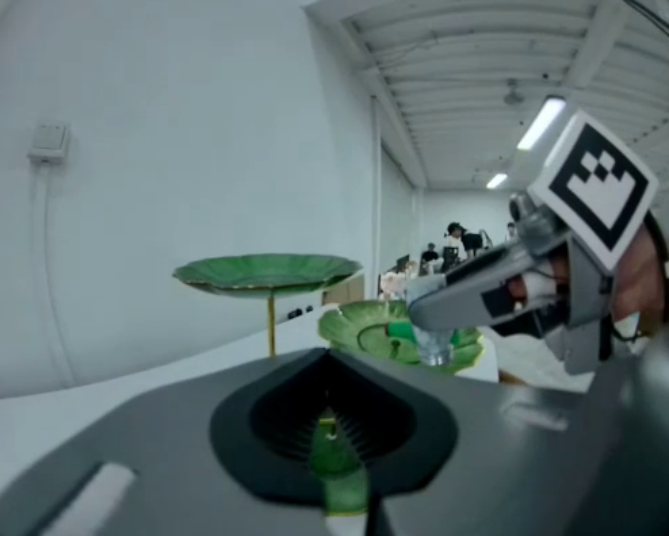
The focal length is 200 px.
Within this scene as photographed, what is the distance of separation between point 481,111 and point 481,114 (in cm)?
7.0

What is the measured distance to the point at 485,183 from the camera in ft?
14.061

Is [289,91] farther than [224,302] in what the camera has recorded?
Yes

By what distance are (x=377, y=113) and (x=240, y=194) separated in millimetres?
1822

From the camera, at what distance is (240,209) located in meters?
0.615

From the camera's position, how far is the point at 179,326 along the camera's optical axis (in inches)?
18.64

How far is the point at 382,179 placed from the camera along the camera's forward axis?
2597 millimetres

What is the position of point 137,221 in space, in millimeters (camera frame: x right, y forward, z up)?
(-467, 354, 103)

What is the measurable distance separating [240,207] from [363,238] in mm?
1122

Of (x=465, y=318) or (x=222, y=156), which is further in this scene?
(x=222, y=156)

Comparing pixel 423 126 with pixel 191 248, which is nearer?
pixel 191 248

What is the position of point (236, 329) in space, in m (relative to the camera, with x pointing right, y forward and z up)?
(-0.335, 0.650, -0.218)

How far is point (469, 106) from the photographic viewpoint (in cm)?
176.2

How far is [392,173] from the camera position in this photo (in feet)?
9.897

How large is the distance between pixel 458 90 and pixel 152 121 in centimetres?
263.8

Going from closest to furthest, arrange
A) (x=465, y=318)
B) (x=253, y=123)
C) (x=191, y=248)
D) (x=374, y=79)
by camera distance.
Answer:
(x=465, y=318)
(x=191, y=248)
(x=253, y=123)
(x=374, y=79)

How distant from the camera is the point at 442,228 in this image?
17.263 feet

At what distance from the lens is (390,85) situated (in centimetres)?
166.3

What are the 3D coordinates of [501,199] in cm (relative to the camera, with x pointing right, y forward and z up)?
(452.8, 447.9, 173.8)

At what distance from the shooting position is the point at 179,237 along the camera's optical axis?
1.493ft

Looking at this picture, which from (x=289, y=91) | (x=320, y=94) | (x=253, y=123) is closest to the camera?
(x=253, y=123)

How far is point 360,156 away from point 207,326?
1501mm

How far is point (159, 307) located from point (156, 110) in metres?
0.521
